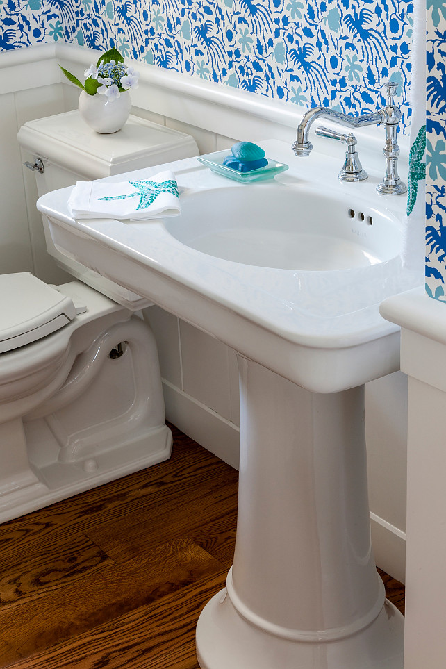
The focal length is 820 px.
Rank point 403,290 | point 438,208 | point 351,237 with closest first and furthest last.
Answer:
point 438,208
point 403,290
point 351,237

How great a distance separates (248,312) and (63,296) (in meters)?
1.03

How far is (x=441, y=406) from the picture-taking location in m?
0.90

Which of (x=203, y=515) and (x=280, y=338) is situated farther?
(x=203, y=515)

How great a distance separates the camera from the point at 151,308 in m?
2.21

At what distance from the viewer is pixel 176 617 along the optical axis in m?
1.63

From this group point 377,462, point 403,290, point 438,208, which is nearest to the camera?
point 438,208

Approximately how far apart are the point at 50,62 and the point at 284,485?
1592 millimetres

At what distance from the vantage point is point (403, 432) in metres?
1.54

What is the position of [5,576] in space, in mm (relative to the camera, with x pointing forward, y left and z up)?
(1768, 467, -520)

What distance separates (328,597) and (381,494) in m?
0.36

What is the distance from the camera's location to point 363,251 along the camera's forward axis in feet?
4.25

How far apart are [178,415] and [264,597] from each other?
922mm

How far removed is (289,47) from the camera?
158 centimetres

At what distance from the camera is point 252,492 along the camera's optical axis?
1351mm

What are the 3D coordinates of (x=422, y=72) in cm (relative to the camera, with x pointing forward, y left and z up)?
(97, -23, 31)

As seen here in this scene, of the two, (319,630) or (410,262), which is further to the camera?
(319,630)

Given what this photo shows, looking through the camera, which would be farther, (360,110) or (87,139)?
(87,139)

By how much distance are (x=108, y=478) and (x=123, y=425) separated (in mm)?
157

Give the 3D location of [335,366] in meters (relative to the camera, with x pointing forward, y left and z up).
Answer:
(0.93, -0.13, -0.04)

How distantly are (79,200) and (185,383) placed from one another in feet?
3.08

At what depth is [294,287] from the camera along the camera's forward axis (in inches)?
40.8

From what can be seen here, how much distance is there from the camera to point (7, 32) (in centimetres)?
228
